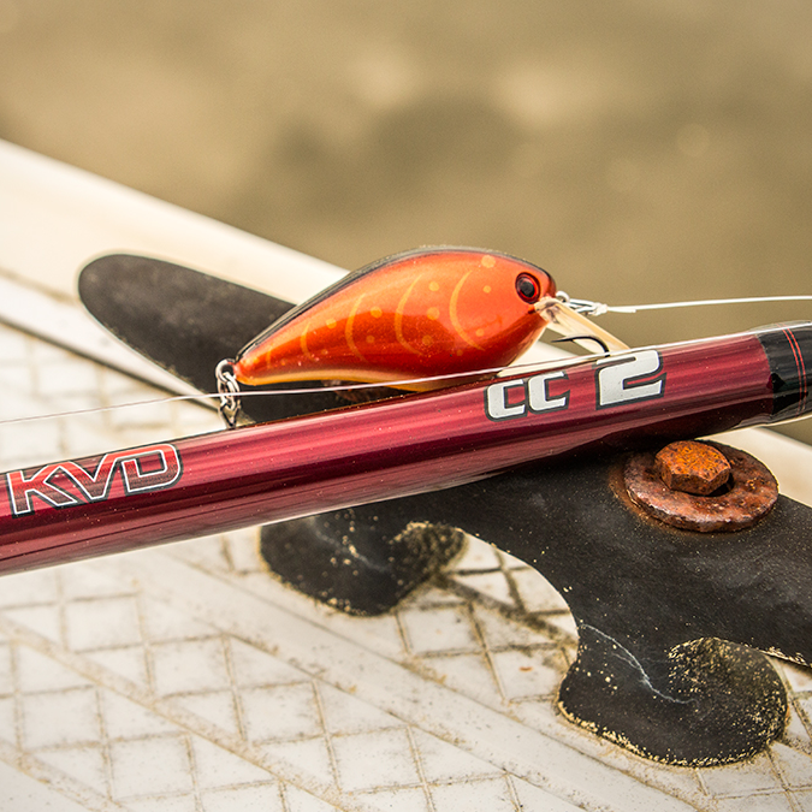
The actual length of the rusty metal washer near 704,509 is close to 2.5 cm.
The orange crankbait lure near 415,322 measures 2.4 cm across.
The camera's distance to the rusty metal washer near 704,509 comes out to 24.3 cm.
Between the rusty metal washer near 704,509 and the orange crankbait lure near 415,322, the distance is 5.7 cm.
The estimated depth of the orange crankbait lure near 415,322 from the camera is 25.1 cm.
